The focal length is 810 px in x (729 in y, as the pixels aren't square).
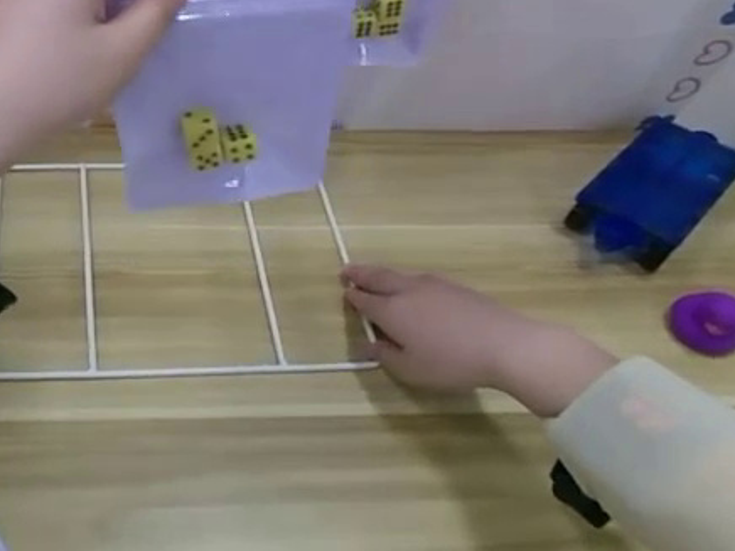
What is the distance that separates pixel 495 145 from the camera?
75.3 centimetres

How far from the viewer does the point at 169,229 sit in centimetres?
58.0

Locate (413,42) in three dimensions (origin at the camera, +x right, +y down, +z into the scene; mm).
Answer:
(29, -165, 532)

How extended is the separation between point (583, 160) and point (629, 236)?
143mm

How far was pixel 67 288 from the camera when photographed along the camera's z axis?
520 millimetres

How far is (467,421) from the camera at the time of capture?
0.54 m

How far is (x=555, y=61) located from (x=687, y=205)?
160 millimetres

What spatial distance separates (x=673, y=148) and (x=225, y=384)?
43.9 cm

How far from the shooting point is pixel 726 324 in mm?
610

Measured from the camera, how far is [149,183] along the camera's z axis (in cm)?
36.6

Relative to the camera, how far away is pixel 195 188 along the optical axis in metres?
0.38

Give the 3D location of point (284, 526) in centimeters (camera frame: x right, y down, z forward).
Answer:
(-4.6, 15.0, 45.5)

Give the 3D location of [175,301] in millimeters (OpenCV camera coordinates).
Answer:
(-127, 21, 538)

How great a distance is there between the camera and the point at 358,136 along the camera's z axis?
2.351 ft

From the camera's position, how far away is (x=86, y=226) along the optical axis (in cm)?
55.7
